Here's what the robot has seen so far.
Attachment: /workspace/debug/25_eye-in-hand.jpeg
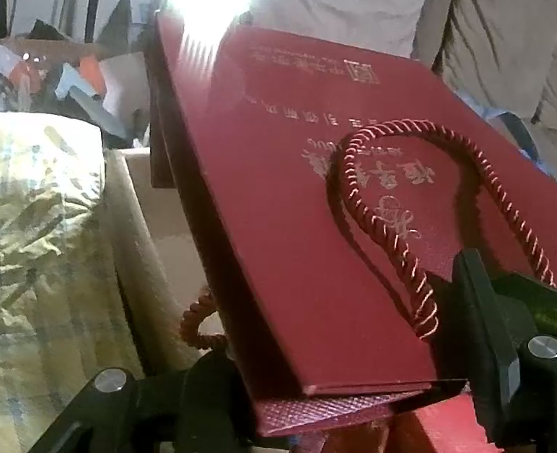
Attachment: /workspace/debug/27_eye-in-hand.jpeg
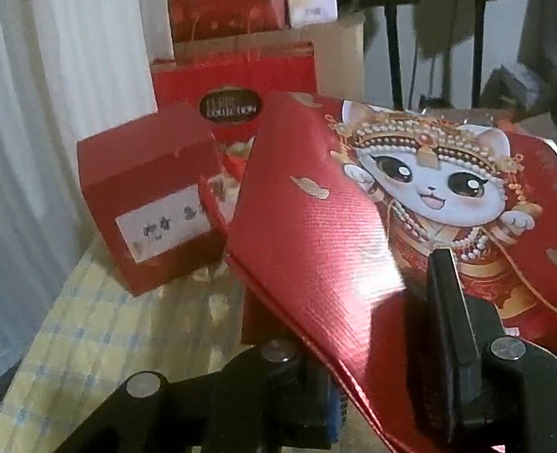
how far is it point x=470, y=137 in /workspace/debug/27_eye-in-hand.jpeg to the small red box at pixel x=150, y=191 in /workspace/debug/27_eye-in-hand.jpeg 0.253 meters.
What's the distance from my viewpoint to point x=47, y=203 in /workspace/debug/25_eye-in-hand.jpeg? 0.335 meters.
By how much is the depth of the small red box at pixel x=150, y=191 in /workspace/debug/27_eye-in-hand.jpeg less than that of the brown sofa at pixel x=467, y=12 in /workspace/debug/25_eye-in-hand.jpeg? 0.732 meters.
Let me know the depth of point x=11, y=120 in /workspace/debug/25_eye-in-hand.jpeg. 0.387 meters.
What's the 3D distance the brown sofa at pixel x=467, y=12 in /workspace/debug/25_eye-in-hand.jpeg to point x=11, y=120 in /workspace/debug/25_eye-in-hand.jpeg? 1.192 meters.
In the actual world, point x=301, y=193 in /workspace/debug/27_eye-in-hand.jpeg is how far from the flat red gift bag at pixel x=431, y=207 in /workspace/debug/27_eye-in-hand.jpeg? 0.073 meters.
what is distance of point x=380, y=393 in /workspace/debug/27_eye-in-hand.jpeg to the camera 0.089 meters.
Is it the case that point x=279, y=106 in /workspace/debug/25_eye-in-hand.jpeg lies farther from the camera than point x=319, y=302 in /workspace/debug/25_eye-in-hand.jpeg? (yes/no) Yes.
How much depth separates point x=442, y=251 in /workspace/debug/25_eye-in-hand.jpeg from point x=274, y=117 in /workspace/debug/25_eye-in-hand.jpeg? 0.021 meters.
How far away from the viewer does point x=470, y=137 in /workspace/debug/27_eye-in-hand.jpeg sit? 0.204 meters.
